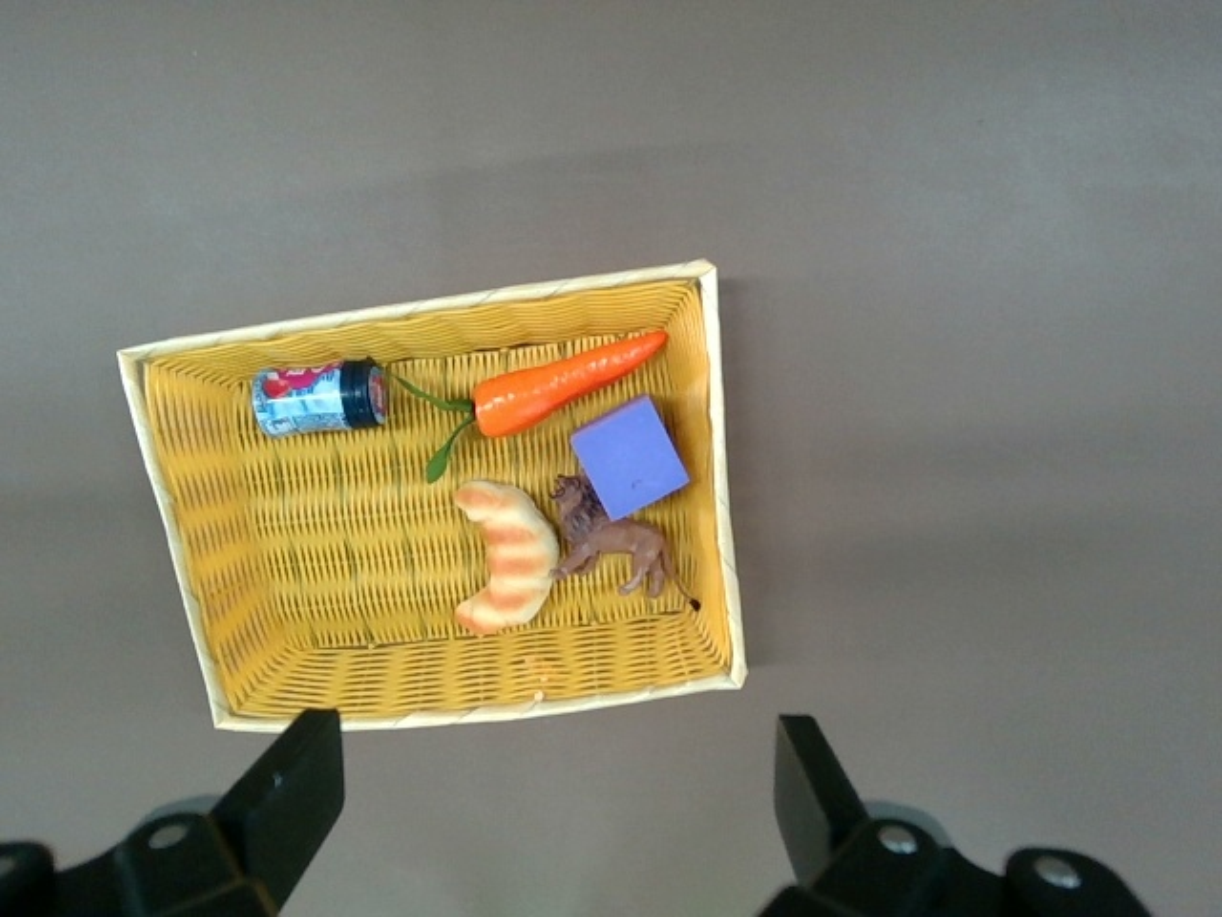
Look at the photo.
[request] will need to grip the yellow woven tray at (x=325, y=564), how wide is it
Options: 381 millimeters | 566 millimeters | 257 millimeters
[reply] 381 millimeters
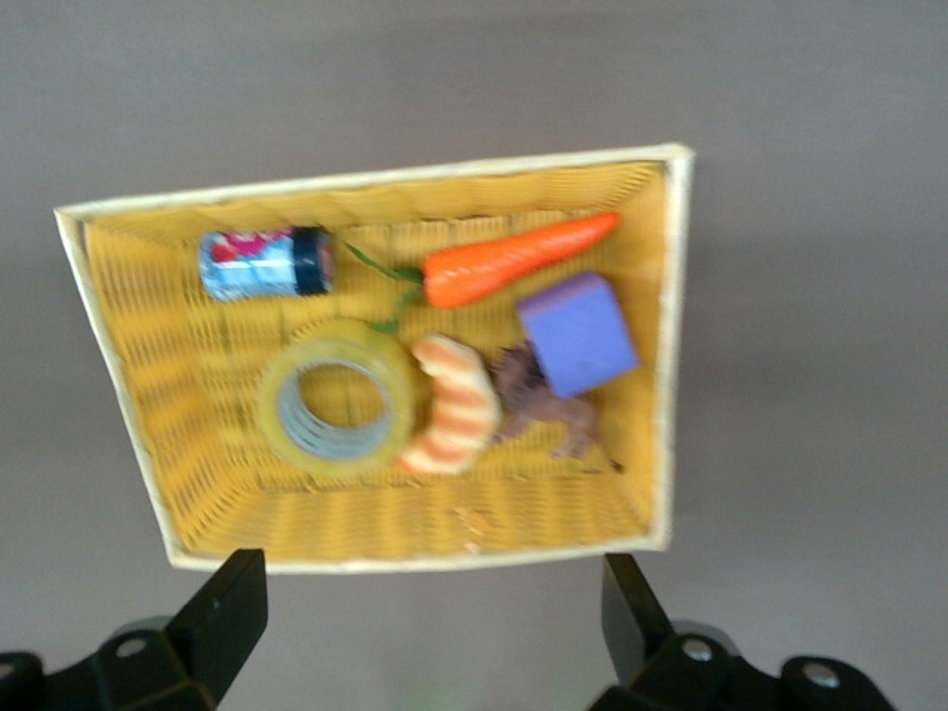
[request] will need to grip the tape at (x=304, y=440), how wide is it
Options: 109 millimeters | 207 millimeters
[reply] 109 millimeters
